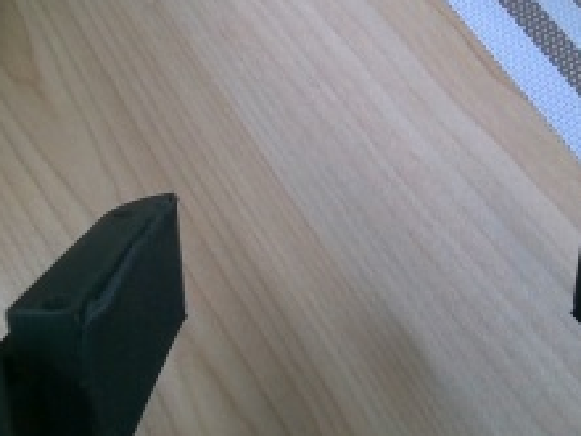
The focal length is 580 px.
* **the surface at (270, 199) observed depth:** 142 millimeters
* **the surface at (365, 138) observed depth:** 149 millimeters
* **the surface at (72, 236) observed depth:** 135 millimeters
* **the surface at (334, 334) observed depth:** 133 millimeters
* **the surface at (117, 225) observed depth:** 85 millimeters
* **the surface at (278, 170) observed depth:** 144 millimeters
